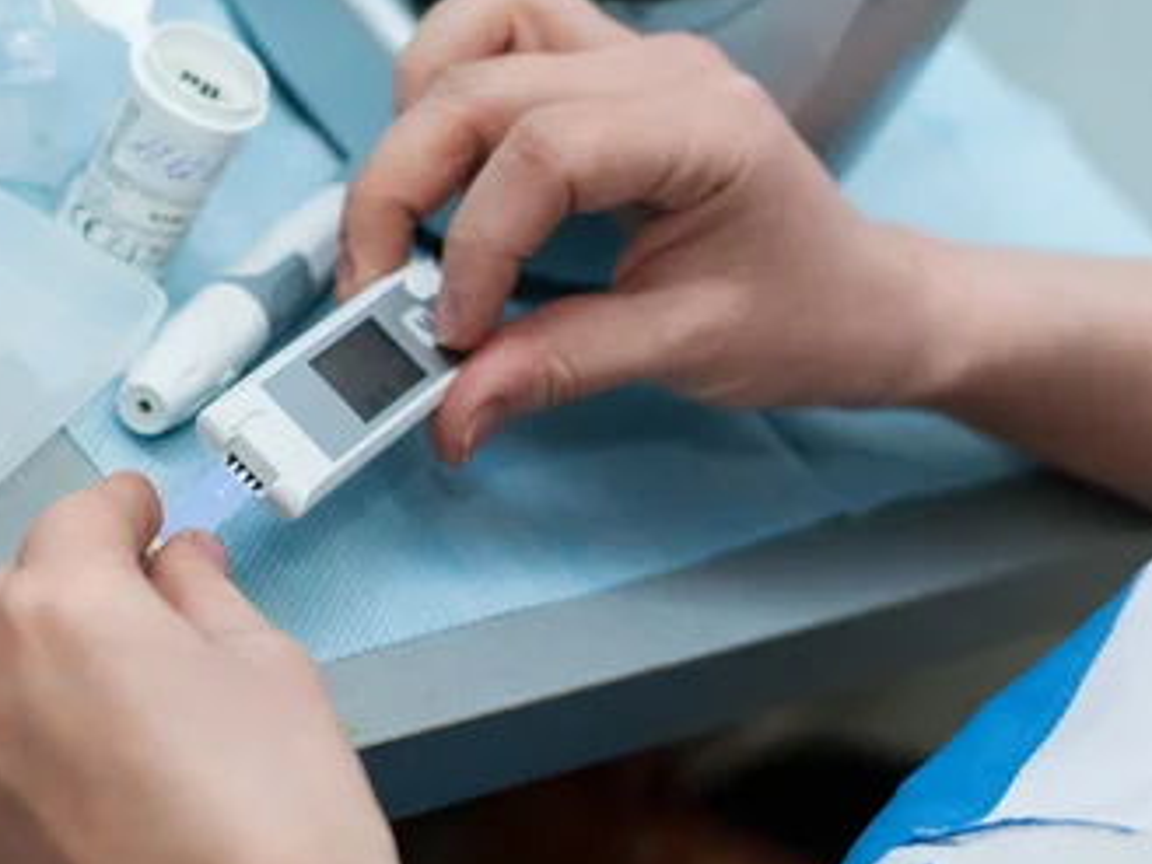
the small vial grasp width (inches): 1.1
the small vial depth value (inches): 24.5
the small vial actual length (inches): 2.1
